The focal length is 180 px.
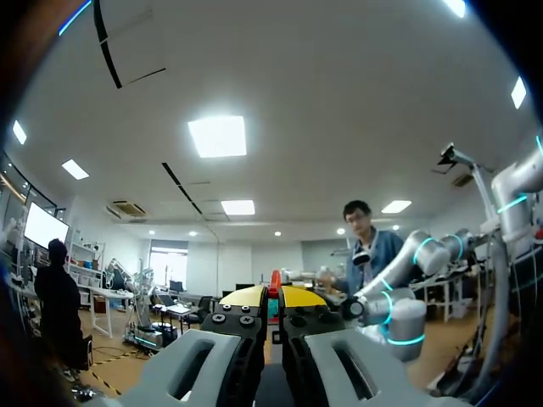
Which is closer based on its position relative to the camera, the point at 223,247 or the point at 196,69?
the point at 196,69

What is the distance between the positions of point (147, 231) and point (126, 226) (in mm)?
715

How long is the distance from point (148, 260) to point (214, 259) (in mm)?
2599

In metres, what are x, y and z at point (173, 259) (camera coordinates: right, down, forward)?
(-3.283, 1.618, 4.962)

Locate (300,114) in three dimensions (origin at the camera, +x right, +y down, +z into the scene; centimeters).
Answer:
(24.8, -94.2, 157.9)

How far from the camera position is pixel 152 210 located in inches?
129.45

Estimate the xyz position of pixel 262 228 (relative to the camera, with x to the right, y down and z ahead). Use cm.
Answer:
(-30.8, 44.9, 426.4)

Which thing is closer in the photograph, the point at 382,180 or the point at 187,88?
the point at 187,88

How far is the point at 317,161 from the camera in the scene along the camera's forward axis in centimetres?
230.3

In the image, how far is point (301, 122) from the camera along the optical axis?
1684 millimetres

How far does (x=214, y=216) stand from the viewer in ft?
12.514

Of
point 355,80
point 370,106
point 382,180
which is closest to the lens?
point 355,80

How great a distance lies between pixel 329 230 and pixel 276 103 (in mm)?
3878

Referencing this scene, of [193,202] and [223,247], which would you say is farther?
[223,247]

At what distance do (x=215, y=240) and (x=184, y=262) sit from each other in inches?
50.13

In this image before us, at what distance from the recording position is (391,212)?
425.0cm

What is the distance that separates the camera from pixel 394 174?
100.64 inches

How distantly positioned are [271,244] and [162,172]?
3.664m

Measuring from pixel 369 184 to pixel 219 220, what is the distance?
3.229 m

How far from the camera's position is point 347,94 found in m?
1.319

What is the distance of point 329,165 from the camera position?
2388 millimetres

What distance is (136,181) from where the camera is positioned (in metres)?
2.269

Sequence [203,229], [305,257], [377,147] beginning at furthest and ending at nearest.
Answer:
[305,257]
[203,229]
[377,147]
